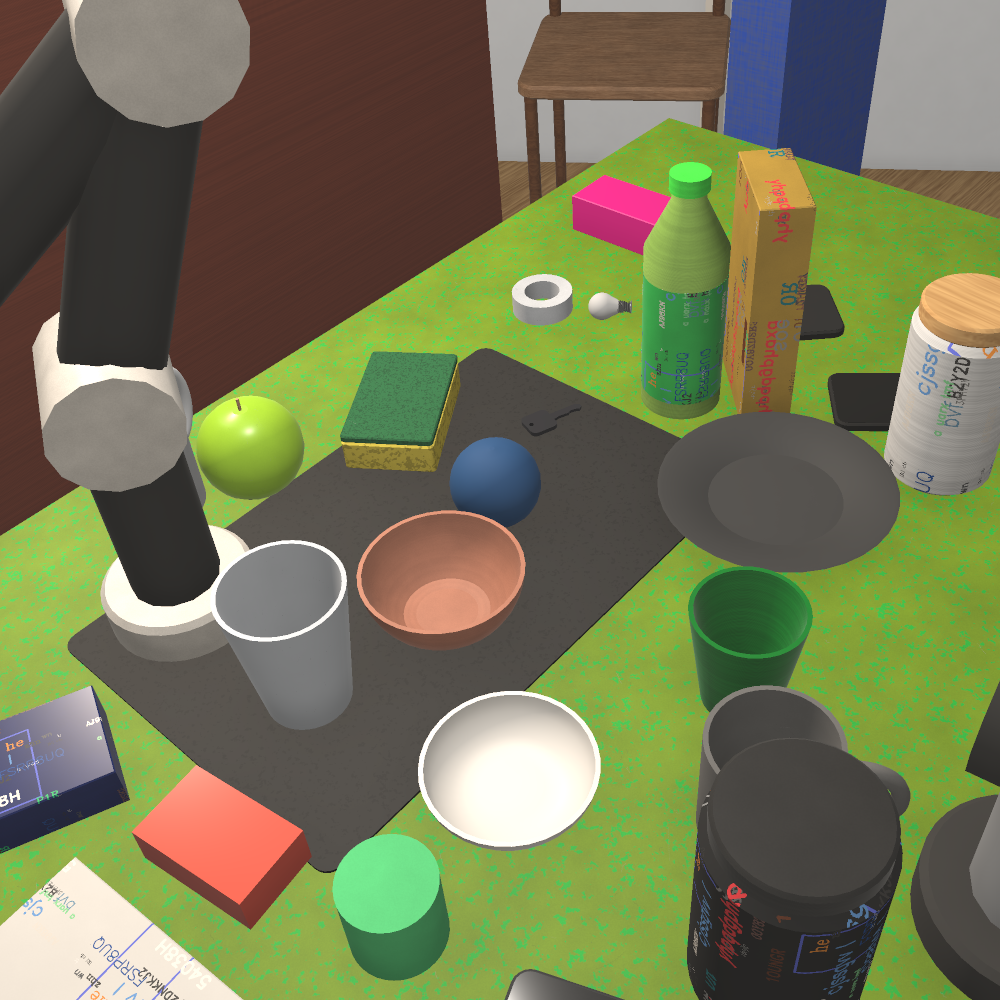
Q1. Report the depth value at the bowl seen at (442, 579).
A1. About 0.821 meters from the camera.

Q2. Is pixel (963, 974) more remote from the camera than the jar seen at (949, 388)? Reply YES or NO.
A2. NO.

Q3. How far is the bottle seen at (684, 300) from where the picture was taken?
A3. It's about 0.864 meters away.

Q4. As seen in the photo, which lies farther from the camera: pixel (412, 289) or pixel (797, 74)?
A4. Looks like pixel (797, 74).

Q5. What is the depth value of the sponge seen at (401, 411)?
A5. Roughly 0.917 meters.

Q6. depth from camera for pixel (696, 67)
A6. It's roughly 2.482 meters from the lens.

